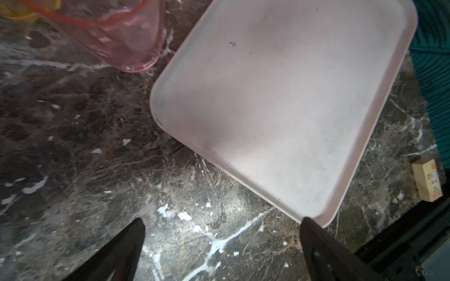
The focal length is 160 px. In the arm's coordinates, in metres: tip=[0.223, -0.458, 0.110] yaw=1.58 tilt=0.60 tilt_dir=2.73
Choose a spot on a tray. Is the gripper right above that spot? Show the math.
Tray: pixel (274, 83)
Going straight down, the gripper lands at: (200, 189)
Error right in the picture ≈ 0.096 m
Error up in the picture ≈ 0.124 m
Picture right, in the arm's axes = (cos(yaw), sin(yaw)) = (cos(1.58), sin(1.58)) = (-0.009, 1.000)
Picture up, in the arm's axes = (-sin(yaw), cos(yaw)) = (-1.000, -0.009)
Move = error right × picture right + error up × picture up = 0.096 × (-0.009, 1.000) + 0.124 × (-1.000, -0.009) = (-0.125, 0.095) m
Target = tip + move = (0.223, -0.458) + (-0.125, 0.095) = (0.098, -0.363) m
Distance to move = √((-0.125)² + 0.095²) = 0.157 m
Lined up (within 0.02 m)? 0.157 ≥ 0.02, so no
